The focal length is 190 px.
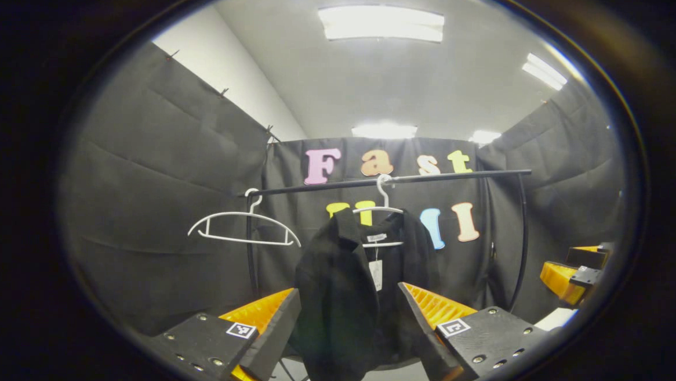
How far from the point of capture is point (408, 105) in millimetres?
2379

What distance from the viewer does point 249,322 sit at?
80mm

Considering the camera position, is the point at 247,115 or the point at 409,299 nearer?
the point at 409,299

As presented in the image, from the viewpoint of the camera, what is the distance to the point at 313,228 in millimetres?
1246

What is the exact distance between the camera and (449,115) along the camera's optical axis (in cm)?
232.1

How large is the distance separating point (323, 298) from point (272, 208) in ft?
3.63

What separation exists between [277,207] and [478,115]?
10.260ft

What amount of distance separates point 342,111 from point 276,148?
65.15 inches

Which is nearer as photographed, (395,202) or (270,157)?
(395,202)

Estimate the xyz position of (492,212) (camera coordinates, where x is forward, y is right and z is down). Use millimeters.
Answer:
(976, 1100, 173)

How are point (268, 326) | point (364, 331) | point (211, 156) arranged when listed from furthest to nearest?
1. point (211, 156)
2. point (364, 331)
3. point (268, 326)

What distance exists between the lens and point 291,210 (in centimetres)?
131.5

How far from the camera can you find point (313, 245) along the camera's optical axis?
0.36 m

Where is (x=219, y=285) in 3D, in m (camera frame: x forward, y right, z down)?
(0.812, -0.728, 0.641)

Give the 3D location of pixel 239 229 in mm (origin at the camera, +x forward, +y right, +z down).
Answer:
(1108, -668, 291)

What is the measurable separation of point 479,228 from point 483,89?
2143 mm

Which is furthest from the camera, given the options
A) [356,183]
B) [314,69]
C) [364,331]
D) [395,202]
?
[314,69]

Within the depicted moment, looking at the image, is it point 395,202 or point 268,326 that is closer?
point 268,326

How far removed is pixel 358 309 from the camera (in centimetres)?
30.7

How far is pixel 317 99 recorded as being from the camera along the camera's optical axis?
2.50m

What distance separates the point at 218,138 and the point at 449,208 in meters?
1.71

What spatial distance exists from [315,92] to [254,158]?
1.67 meters

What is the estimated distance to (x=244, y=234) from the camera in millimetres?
1130
